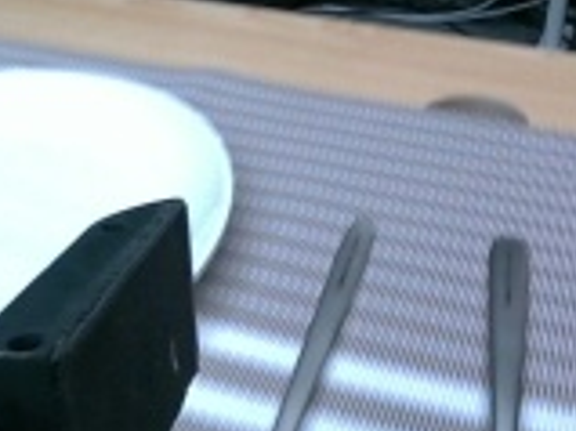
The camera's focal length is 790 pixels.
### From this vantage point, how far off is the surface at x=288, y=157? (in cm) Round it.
About 33 cm

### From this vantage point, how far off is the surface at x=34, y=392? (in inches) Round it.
About 3 in

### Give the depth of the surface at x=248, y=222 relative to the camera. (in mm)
About 294 mm

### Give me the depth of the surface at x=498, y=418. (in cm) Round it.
About 21 cm

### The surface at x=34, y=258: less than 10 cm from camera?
Nope

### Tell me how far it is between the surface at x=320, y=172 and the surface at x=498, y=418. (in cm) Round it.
About 13 cm

